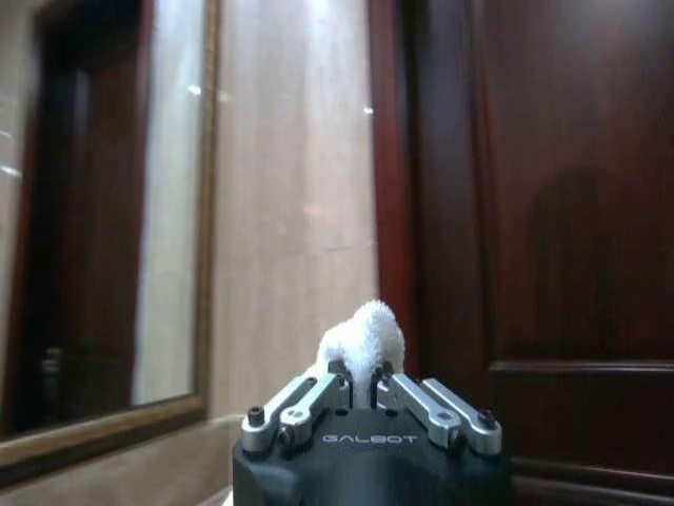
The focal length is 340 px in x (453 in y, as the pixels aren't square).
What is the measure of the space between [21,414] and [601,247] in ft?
5.965

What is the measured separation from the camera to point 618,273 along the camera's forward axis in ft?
2.033

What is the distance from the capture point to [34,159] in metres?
1.420

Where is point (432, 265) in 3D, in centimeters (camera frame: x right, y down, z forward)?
(20.1, 1.3, 76.4)

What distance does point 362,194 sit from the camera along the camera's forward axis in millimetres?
770

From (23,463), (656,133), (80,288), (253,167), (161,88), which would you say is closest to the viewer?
(23,463)

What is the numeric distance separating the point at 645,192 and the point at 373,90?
1.728 feet

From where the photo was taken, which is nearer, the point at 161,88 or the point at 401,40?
the point at 401,40

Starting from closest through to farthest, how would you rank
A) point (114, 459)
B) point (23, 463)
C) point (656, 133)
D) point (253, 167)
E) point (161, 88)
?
point (23, 463), point (114, 459), point (656, 133), point (253, 167), point (161, 88)

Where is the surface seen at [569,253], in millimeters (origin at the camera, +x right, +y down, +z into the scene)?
(436, -5, 658)

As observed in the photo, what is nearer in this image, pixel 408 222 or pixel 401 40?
pixel 408 222

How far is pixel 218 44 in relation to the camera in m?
0.836

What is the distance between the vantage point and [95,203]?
1370 mm

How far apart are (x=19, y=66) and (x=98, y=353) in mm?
1092

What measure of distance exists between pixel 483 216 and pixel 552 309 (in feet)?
0.617

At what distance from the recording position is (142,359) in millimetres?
1025

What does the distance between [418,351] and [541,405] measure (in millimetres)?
246

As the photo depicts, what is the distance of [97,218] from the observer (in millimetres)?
1352

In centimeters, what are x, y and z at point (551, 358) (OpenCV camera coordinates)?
(40.0, 14.5, 65.4)

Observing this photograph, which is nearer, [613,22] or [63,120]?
[613,22]

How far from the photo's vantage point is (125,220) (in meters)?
1.267

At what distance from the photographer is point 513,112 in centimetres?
73.0

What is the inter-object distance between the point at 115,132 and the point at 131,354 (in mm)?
689
